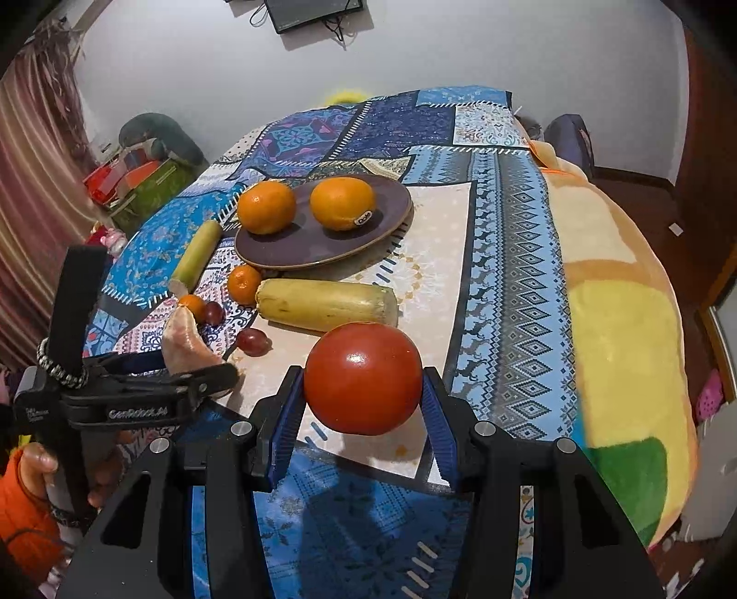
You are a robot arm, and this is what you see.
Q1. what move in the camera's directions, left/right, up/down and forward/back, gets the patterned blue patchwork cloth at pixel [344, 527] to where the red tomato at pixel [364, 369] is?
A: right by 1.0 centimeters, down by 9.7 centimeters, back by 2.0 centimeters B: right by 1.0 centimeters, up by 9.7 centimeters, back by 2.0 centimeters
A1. B

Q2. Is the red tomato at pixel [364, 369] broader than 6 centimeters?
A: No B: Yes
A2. A

